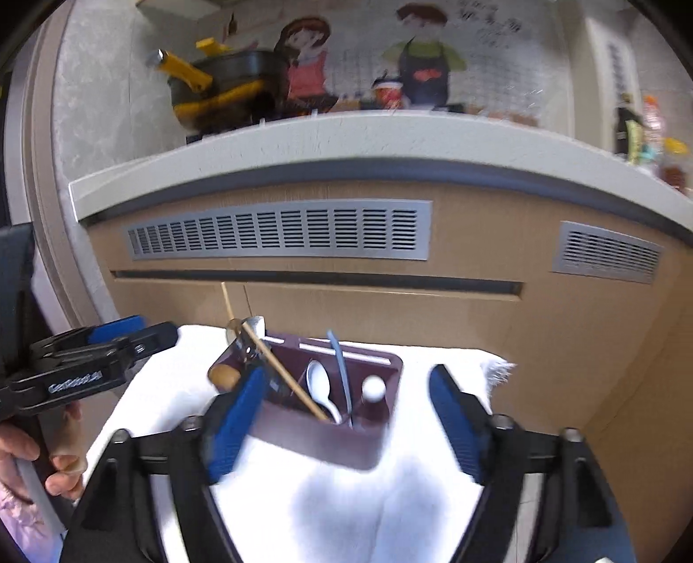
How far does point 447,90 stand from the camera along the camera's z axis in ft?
2.12

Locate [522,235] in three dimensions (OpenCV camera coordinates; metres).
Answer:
(0.232, -0.063, 0.303)

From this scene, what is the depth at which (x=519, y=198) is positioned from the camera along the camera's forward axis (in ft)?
0.93

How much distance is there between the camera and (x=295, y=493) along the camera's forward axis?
219 millimetres

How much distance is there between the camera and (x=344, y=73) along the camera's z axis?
681 mm

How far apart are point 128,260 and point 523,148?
28.88 inches

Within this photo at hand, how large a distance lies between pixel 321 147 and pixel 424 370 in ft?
1.07

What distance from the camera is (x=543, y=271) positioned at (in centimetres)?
31.6

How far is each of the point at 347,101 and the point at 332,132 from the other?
24.02 inches

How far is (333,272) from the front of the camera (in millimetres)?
398

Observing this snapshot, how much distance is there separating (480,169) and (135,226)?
1.961 feet

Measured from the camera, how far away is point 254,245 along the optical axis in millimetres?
388

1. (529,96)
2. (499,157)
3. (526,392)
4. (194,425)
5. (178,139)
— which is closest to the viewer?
(194,425)

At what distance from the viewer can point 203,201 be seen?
37.0 centimetres

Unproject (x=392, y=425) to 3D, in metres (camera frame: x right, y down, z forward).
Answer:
(0.056, 0.174, 0.293)

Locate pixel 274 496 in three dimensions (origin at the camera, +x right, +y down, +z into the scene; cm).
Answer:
(-7.7, 22.6, 21.5)

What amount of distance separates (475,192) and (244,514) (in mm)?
452

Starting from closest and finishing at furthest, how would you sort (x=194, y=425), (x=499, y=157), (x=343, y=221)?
(x=194, y=425), (x=499, y=157), (x=343, y=221)

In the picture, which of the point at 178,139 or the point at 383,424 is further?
the point at 178,139

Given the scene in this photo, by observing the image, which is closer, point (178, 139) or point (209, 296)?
point (209, 296)

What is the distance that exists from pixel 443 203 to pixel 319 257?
181 millimetres

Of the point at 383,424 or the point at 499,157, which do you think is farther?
the point at 499,157

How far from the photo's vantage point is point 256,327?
0.964 feet
